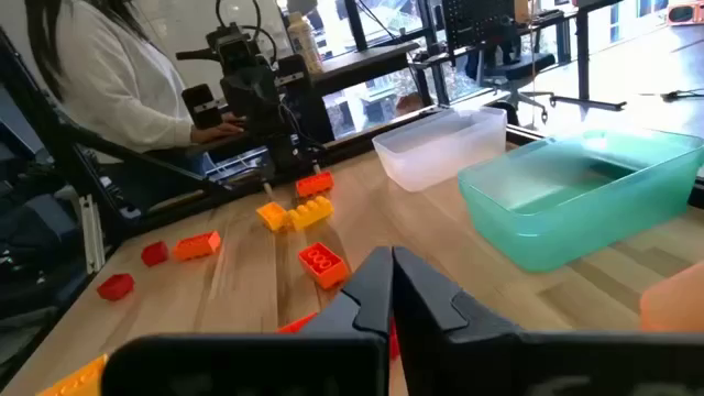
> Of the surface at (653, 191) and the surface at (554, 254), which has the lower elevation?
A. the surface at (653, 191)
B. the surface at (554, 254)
B
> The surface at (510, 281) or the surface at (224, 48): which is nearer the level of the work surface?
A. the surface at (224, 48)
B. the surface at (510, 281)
B
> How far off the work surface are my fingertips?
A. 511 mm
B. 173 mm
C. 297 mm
B
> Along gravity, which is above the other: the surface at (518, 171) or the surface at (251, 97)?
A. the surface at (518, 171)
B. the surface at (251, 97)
B
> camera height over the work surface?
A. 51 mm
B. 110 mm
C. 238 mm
C
